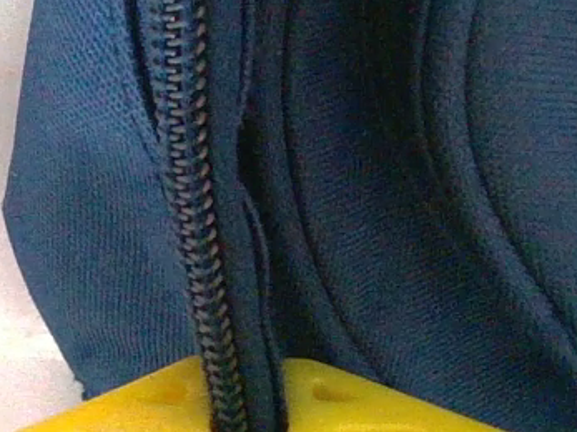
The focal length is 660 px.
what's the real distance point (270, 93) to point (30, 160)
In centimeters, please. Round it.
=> I get 4 centimeters.
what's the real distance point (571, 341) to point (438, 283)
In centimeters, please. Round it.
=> I get 3 centimeters.
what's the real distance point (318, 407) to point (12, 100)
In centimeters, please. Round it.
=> I get 7 centimeters.
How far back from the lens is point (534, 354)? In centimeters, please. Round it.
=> Roughly 14 centimeters from the viewpoint.
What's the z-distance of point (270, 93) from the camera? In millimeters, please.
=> I'd estimate 113 millimeters.
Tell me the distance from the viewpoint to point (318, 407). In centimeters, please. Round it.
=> Roughly 8 centimeters from the viewpoint.
